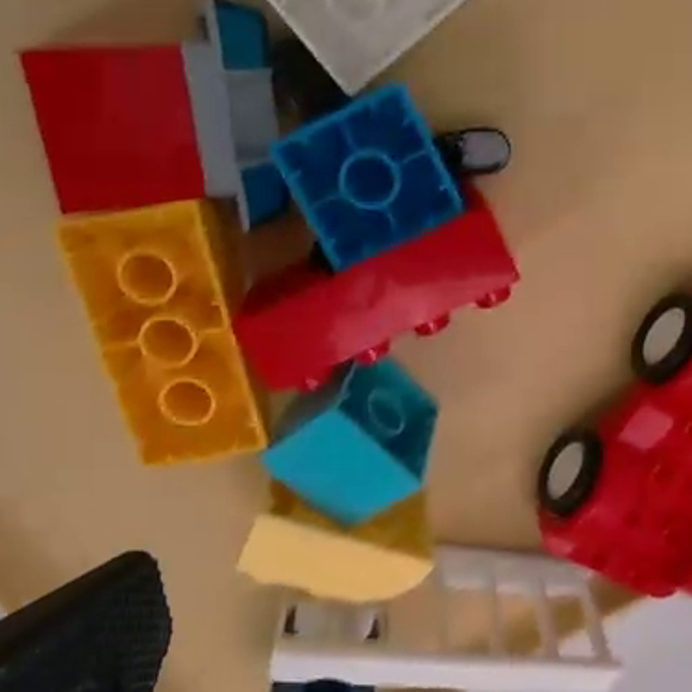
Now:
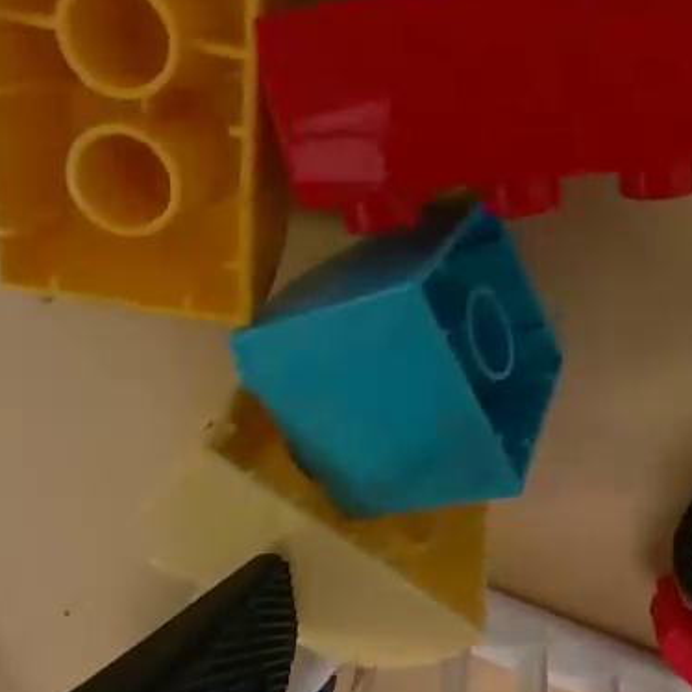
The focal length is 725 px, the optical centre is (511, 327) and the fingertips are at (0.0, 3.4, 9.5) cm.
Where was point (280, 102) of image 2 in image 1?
[251, 353]
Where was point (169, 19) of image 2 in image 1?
[188, 327]
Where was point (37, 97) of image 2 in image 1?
[139, 377]
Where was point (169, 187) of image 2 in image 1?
[209, 398]
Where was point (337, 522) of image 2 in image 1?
[340, 531]
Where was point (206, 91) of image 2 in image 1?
[213, 348]
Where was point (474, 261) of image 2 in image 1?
[366, 381]
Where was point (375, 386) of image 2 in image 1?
[339, 459]
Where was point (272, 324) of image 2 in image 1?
[277, 445]
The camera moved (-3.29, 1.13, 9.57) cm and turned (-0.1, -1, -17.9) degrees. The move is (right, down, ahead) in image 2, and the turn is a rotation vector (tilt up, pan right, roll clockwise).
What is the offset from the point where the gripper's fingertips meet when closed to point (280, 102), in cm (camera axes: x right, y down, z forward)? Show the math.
In image 1: (251, 353)
Lens distortion: small
With the camera's turn undone = (251, 353) rotated by (0.1, 1, 17.9) degrees = (270, 273)
Shift in y = 273 - 102 = 171 px
Pixels from centre = 273 - 327 = -54 px
Depth = (focal length * move down - pixels from centre * move ahead) / shift = (725 * 1.13 - (-54) * 9.57) / 171 = (819.25 - (-516.78)) / 171 = 1336.03 / 171 = 7.8 cm
Right of the camera = (x - centre x) * depth / focal length = (280 - 511) * 7.8 / 725 = -2.5 cm
Down from the camera = (y - centre y) * depth / focal length = (102 - 327) * 7.8 / 725 = -2.4 cm
Offset = (right, down, depth) - fingertips = (-2.5, -2.4, 7.8) - (0.0, 3.4, 9.5) = (-2.5, -5.8, -1.7) cm
Between the fingers? no
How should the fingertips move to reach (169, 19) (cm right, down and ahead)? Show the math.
In image 1: (188, 327)
Lens distortion: small
With the camera's turn undone = (188, 327) rotated by (0.1, 1, 17.9) degrees = (218, 229)
Shift in y = 229 - 19 = 210 px
Pixels from centre = 229 - 327 = -98 px
Depth = (focal length * move down - pixels from centre * move ahead) / shift = (725 * 1.13 - (-98) * 9.57) / 210 = (819.25 - (-937.86)) / 210 = 1757.11 / 210 = 8.4 cm
Right of the camera = (x - centre x) * depth / focal length = (169 - 511) * 8.4 / 725 = -4.0 cm
Down from the camera = (y - centre y) * depth / focal length = (19 - 327) * 8.4 / 725 = -3.6 cm
Offset = (right, down, depth) - fingertips = (-4.0, -3.6, 8.4) - (0.0, 3.4, 9.5) = (-4.0, -7.0, -1.1) cm
Between the fingers? no
